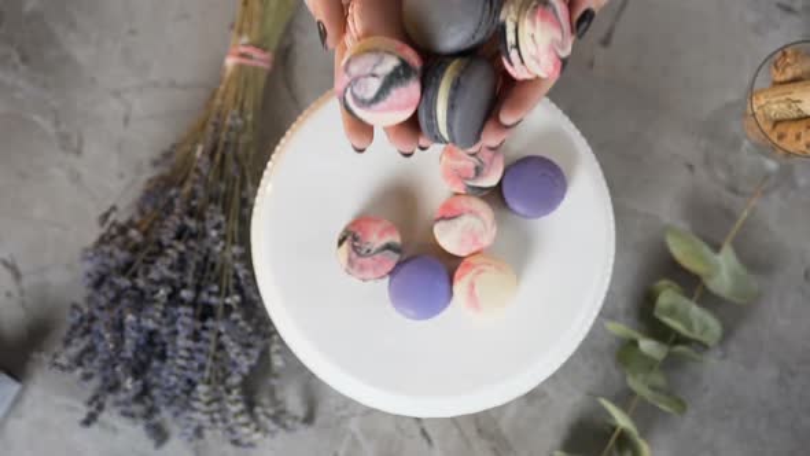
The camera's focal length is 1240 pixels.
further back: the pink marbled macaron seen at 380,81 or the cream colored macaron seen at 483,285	The cream colored macaron
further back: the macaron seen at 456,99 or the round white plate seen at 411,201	The round white plate
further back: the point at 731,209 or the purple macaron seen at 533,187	The point at 731,209
